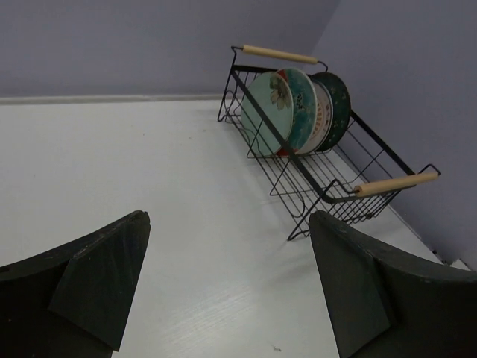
Question: Report the distance the dish rack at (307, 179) lies ahead of the fingertips along the gripper's heading.
Answer: The dish rack lies ahead of the gripper tips, along the gripper axis, by 24.0 centimetres.

Question: gripper to the dish rack: go left or go right?
Answer: Relative to the gripper, the dish rack is on the right.

